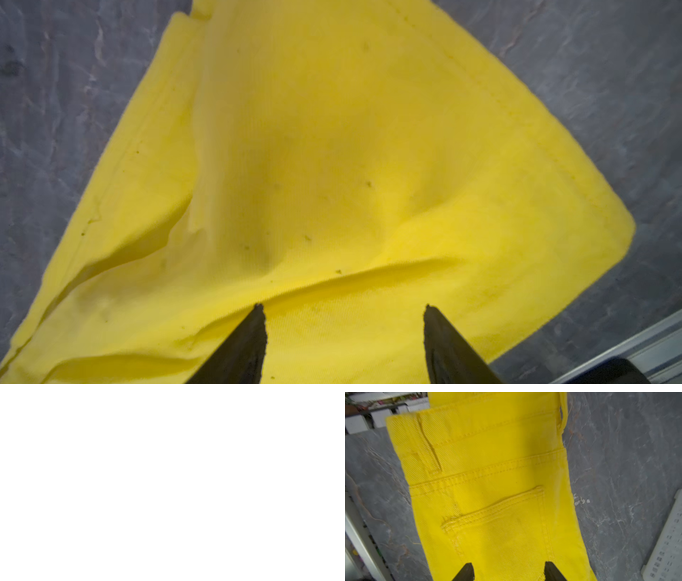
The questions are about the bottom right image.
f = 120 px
[request] Operator here: in the gripper camera, should I jog up or down to aim at the trousers at x=490, y=486? Answer in JSON.
[reply] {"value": "up"}
[request] L/R offset to the trousers at x=490, y=486 from the tips, in inches? Answer in JSON. Count right as positive.
[reply] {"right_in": -0.7}
[request] Tell me whether the jaws would still fall short of the trousers at x=490, y=486 once pushed 5 inches along their axis. Answer in JSON.
[reply] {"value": false}
